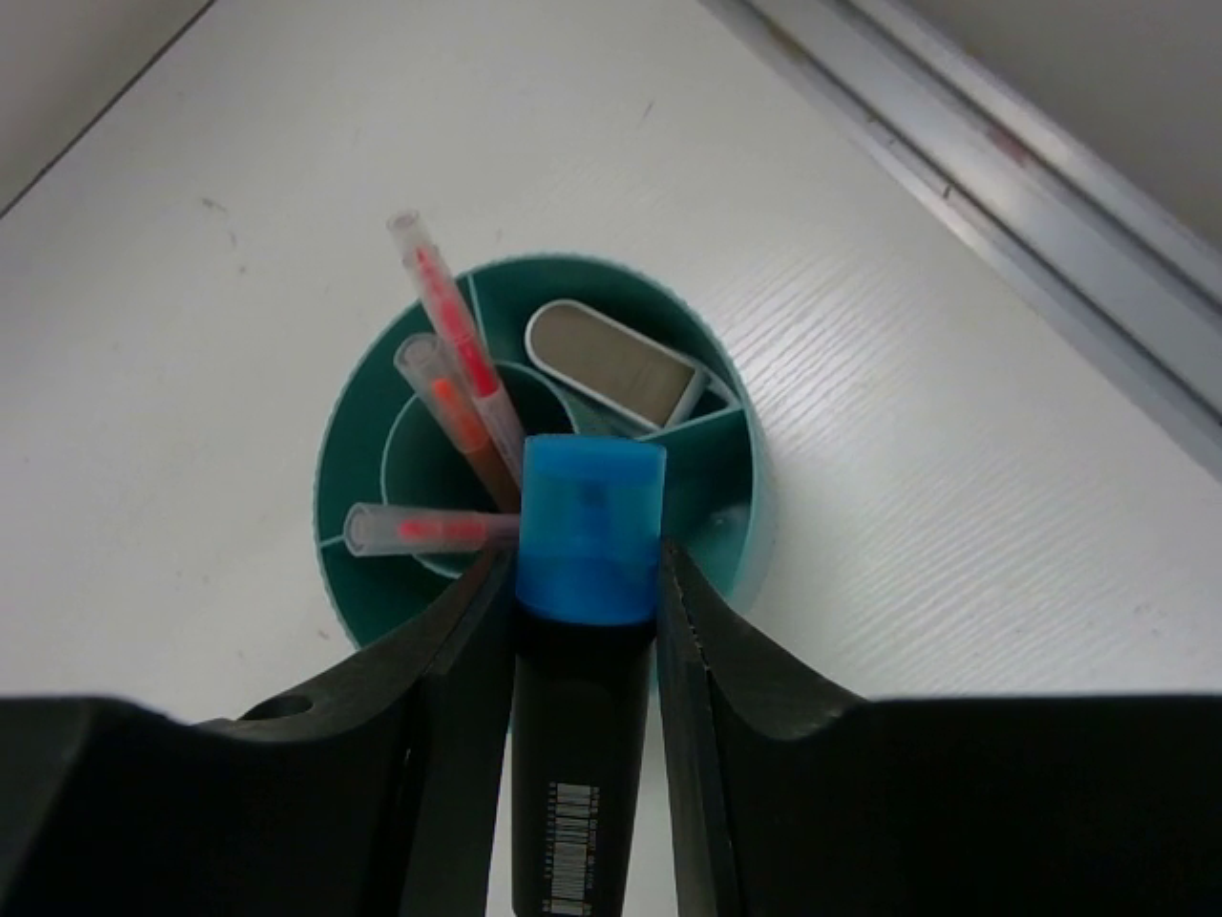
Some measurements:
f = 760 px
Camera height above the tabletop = 302mm
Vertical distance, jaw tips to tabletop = 160mm
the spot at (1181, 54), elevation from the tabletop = 19mm
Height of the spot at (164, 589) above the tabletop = 0mm
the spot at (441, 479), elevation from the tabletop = 98mm
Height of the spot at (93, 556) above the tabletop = 0mm
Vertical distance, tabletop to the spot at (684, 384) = 57mm
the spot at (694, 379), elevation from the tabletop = 56mm
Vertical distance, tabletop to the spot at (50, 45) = 32mm
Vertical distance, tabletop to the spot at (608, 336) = 64mm
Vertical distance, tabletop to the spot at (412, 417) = 115mm
